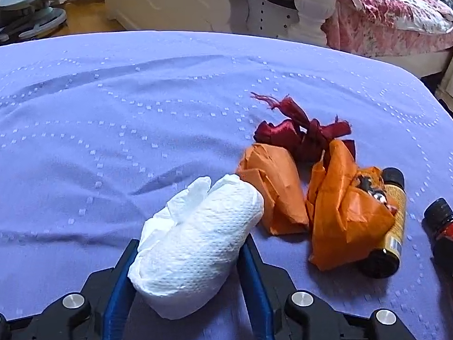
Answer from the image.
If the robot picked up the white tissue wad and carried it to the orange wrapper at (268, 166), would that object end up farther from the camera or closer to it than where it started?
farther
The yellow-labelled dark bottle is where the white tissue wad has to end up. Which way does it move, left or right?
right
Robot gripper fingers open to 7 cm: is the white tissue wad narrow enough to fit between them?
yep
